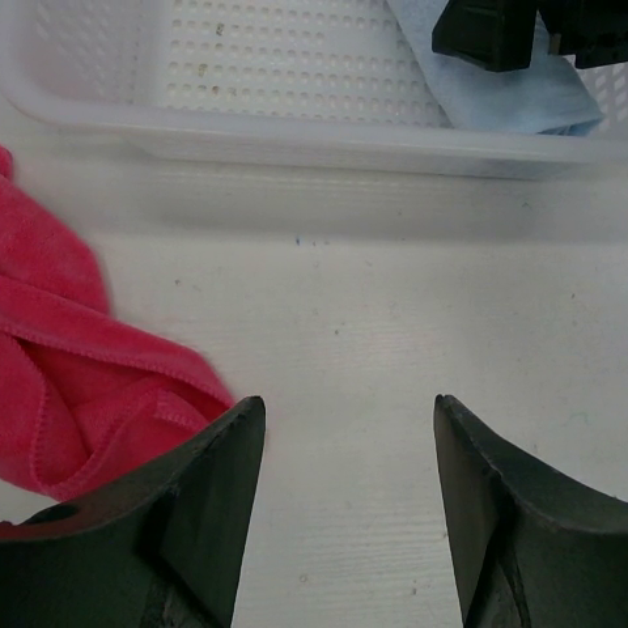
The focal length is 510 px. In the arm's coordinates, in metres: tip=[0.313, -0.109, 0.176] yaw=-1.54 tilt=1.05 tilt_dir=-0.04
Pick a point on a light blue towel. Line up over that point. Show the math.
Light blue towel: at (540, 98)
Where the gripper would land: (329, 412)
Offset right in the image ≈ 0.111 m
Offset up in the image ≈ 0.172 m
Image right, in the arm's axes = (cos(yaw), sin(yaw)) = (cos(-1.54), sin(-1.54)) = (0.031, -1.000)
Image up, in the arm's axes = (-sin(yaw), cos(yaw)) = (1.000, 0.031)
Move = offset right · image right + offset up · image up = 0.111 · (0.031, -1.000) + 0.172 · (1.000, 0.031) = (0.175, -0.106) m
New position = tip + move = (0.313, -0.109) + (0.175, -0.106) = (0.488, -0.215) m
Length of the move = √(0.175² + (-0.106)²) = 0.205 m
Lined up to begin with (within 0.02 m)? 0.205 ≥ 0.02, so no
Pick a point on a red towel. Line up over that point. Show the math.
Red towel: at (69, 398)
Where the gripper would land: (329, 412)
Offset right in the image ≈ -0.138 m
Offset up in the image ≈ 0.006 m
Image right, in the arm's axes = (cos(yaw), sin(yaw)) = (cos(-1.54), sin(-1.54)) = (0.031, -1.000)
Image up, in the arm's axes = (-sin(yaw), cos(yaw)) = (1.000, 0.031)
Move = offset right · image right + offset up · image up = -0.138 · (0.031, -1.000) + 0.006 · (1.000, 0.031) = (0.002, 0.138) m
New position = tip + move = (0.313, -0.109) + (0.002, 0.138) = (0.315, 0.029) m
Length of the move = √(0.002² + 0.138²) = 0.138 m
Lined up to begin with (within 0.02 m)? 0.138 ≥ 0.02, so no
